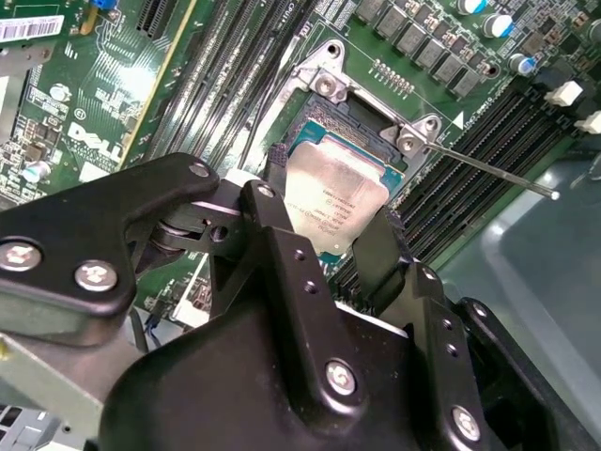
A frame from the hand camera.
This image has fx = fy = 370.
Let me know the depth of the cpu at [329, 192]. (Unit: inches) 5.8 inches
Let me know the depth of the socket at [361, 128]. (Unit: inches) 6.7 inches
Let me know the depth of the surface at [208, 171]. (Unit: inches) 4.2 inches
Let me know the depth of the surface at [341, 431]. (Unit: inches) 2.3 inches
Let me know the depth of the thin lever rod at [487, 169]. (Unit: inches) 5.2 inches
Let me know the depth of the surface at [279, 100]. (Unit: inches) 6.5 inches
